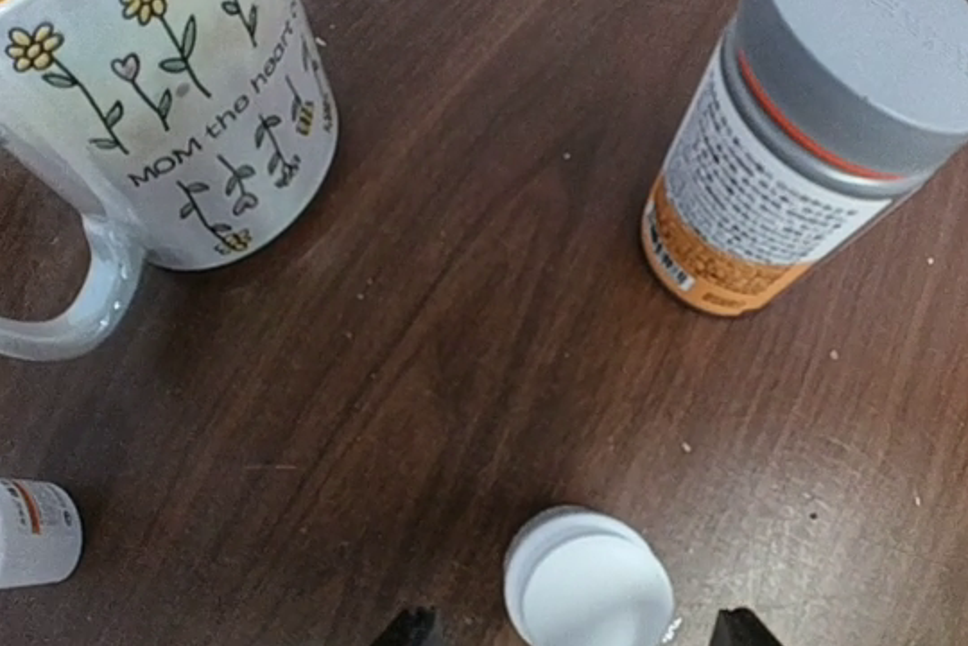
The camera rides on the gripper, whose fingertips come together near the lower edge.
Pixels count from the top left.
<question>Determine whether the grey-capped orange bottle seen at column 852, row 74 is positioned to the right of the gripper in the frame.</question>
<answer>yes</answer>
<question>Vertically, in the tool's frame, how far is it from the tool tip's line to the flowered mug in mm?</question>
<answer>up: 92 mm</answer>
<question>How far forward along the gripper's axis does the grey-capped orange bottle sit relative to the gripper's fingertips in mm?</question>
<answer>28 mm</answer>
<question>Moving forward 20 mm along where it's aimed, does the hand stay short of the white cap seen at column 588, row 600?</question>
<answer>no</answer>
<question>To get my fingers lined up with the flowered mug, which way and how far do I move sideways in mm?</question>
<answer>left: 84 mm</answer>
<question>In the wrist image, what vertical offset does the grey-capped orange bottle have from the end effector's pointing axis in mm?</question>
<answer>up: 89 mm</answer>
